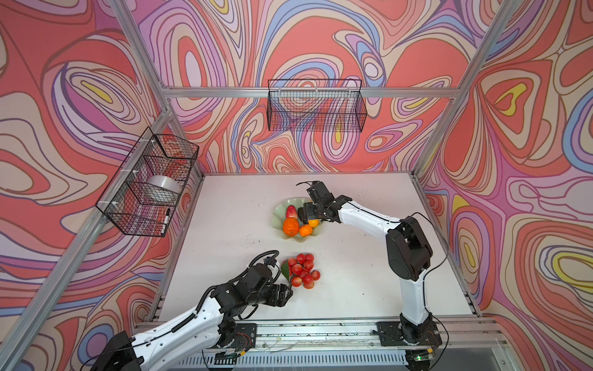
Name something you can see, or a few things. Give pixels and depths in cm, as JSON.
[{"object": "small orange tangerine", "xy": [304, 229], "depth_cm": 95.7}, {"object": "large orange fake fruit", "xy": [291, 225], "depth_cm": 96.0}, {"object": "red yellow fake peach", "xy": [291, 212], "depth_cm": 101.9}, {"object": "silver tape roll", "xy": [160, 185], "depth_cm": 75.8}, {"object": "green circuit board", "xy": [221, 357], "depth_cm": 72.1}]
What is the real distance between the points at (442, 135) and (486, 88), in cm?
27.0
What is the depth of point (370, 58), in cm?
86.3
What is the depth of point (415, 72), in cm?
89.7
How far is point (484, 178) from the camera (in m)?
0.814
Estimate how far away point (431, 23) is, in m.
0.778
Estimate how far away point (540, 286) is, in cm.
62.9
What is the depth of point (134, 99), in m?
0.785
